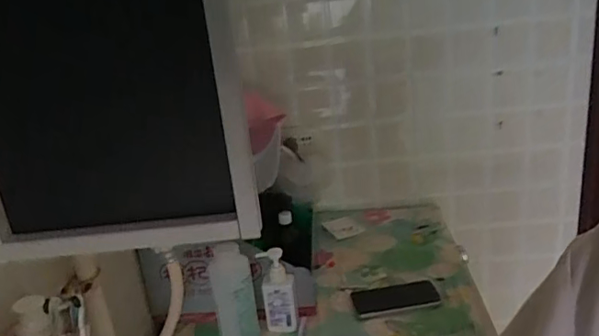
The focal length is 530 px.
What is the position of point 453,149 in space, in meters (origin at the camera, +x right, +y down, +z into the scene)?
(0.371, -0.045, 1.290)

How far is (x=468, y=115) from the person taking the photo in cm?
125.5

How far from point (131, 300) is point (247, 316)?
0.263 meters

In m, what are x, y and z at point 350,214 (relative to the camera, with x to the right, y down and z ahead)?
(0.125, 0.114, 1.315)

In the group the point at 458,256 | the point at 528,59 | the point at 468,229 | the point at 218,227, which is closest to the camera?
the point at 218,227

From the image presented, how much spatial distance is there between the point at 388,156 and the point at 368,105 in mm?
153

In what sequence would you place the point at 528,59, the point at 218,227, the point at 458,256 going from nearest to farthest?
the point at 218,227 < the point at 458,256 < the point at 528,59

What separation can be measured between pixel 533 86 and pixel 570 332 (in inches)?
43.28

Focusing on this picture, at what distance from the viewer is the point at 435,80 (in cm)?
120.7

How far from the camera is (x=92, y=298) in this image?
0.731 m

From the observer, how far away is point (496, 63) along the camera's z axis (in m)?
1.173

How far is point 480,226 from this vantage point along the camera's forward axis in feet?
4.421

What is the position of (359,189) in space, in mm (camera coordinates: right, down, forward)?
(145, 52, 1286)

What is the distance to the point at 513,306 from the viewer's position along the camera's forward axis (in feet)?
4.461

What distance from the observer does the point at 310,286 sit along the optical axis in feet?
3.308

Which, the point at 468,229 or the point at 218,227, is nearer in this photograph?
the point at 218,227

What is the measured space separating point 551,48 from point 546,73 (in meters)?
0.060

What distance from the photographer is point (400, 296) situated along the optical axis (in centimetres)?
100.0

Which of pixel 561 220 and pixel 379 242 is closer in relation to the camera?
pixel 379 242

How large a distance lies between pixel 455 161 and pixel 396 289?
1.370ft

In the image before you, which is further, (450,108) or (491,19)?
(450,108)

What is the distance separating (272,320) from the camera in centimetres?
93.2

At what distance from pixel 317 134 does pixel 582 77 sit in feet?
2.023
